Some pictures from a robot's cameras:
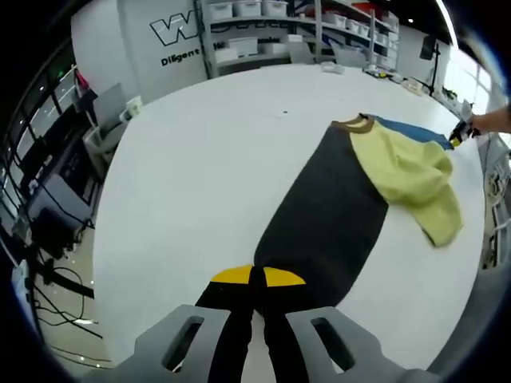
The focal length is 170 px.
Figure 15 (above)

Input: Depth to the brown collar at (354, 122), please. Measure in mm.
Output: 326
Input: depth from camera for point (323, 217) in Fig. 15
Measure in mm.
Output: 191
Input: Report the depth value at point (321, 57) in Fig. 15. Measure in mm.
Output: 1756
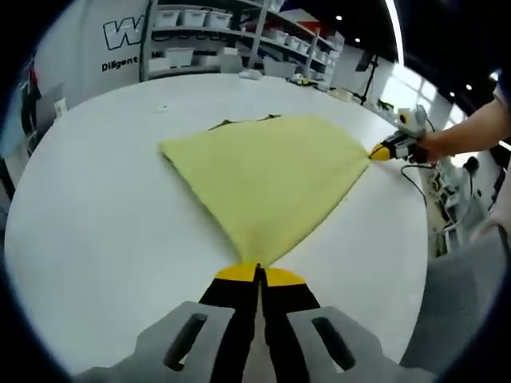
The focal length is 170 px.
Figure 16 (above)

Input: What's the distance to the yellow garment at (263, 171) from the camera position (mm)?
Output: 201
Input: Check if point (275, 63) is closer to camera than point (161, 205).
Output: no
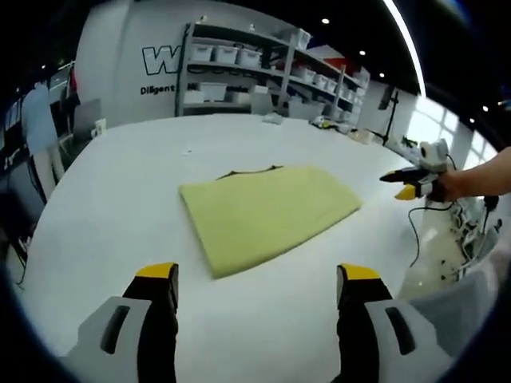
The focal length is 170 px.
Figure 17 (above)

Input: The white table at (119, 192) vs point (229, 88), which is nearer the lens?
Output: white table at (119, 192)
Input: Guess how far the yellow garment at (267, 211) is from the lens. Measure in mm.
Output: 304
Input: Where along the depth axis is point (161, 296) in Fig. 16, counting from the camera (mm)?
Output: 88
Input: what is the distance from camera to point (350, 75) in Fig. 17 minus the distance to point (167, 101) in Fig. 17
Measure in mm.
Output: 1450
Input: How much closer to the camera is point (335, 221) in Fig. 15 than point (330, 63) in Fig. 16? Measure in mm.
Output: 3183
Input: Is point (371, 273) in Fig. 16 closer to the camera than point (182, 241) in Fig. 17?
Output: yes
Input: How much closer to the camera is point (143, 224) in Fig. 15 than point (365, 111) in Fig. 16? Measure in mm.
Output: 892
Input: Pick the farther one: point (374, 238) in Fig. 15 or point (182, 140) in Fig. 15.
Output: point (182, 140) in Fig. 15
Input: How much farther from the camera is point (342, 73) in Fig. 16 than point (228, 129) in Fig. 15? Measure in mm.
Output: 3355
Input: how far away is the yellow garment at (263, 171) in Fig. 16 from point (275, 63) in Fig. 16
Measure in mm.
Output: 1552
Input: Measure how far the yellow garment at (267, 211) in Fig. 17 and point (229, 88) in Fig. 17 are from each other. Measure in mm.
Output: 2788
